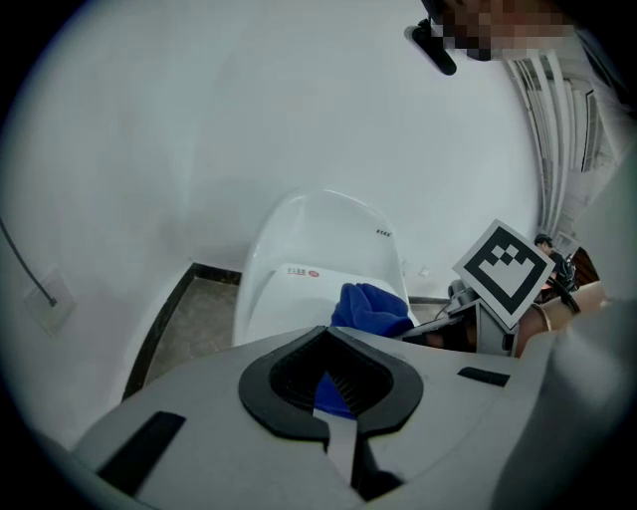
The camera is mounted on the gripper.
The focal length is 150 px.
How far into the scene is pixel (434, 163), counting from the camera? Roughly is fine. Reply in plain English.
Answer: I'd say 623 millimeters.
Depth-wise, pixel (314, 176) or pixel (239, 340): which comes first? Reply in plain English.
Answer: Pixel (239, 340), I think.
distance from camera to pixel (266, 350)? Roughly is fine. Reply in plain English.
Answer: Close to 71 millimeters.
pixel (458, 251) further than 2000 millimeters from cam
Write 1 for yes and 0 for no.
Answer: 0
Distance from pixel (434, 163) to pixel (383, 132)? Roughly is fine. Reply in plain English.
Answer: Roughly 354 millimeters.
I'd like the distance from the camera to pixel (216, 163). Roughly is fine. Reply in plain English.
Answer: Close to 465 millimeters.
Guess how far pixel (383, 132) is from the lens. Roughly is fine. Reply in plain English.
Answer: The depth is 520 millimeters.
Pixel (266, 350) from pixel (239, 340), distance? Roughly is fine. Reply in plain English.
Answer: Roughly 147 millimeters.
